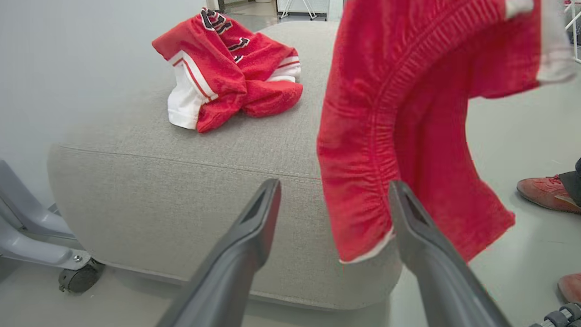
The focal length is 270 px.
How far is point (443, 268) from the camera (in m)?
0.070
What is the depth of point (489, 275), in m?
0.564
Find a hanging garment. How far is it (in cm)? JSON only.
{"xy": [414, 116], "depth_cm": 18.3}
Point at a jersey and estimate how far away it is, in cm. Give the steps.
Position in the image: (223, 70)
Edges: (214, 11), (239, 112)
Size in pixels = sqrt((239 - 214)^2 + (112 - 11)^2) = 104 px
True size: about 12.6 cm
Depth = focal length * true size / size in pixels = 270 * 12.6 / 104 = 32.7 cm
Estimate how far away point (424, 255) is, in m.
0.076
